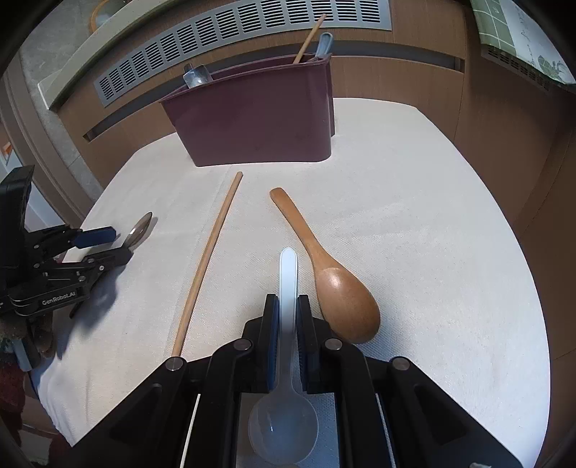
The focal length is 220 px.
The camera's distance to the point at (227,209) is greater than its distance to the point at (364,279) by 6.2 cm.
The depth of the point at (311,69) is 13.5 cm.
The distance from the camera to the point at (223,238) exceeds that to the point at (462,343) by 8.1 cm.
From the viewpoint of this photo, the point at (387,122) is 25.0 cm away.
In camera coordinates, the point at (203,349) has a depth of 12.1 cm.
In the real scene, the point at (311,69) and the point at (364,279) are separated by 16.3 cm, point to point.
